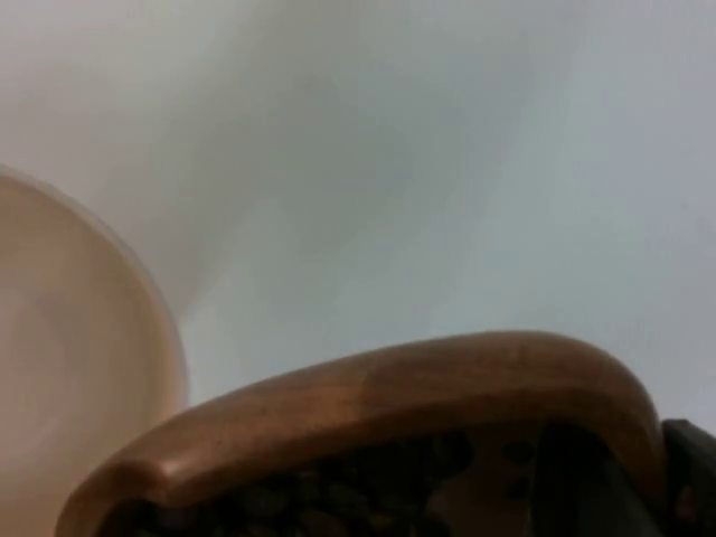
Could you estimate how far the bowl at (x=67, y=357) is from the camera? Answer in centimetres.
30.9 cm
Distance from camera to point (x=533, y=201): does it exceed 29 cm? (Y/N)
Y
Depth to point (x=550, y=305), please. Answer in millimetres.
373 mm
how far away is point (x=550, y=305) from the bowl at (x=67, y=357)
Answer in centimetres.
24.5 cm
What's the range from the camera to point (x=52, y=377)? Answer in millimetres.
308 mm
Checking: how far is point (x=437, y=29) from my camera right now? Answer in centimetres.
35.5 cm
